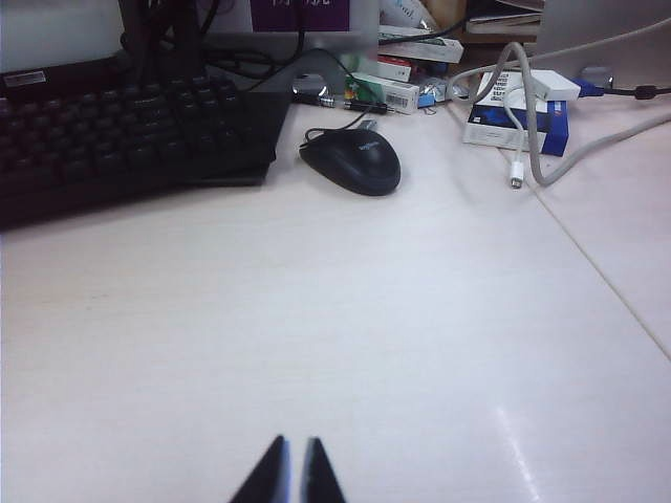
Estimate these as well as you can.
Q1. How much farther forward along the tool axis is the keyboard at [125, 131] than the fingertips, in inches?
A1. 13.3 inches

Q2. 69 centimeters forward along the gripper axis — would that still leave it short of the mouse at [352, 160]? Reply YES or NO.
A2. NO

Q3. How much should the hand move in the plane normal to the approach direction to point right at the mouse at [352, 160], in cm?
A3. right: 1.3 centimeters, down: 4.8 centimeters

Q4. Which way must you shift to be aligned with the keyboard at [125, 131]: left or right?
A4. left

